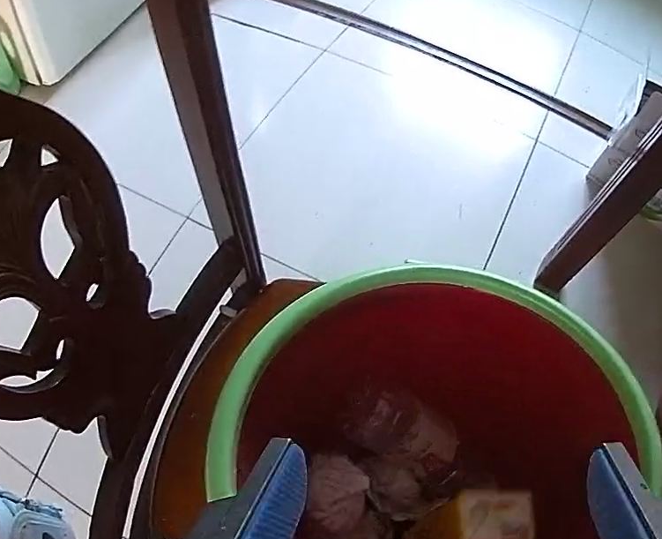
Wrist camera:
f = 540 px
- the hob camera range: hob not found
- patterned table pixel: not in view
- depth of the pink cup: not visible
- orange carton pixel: x=474, y=529
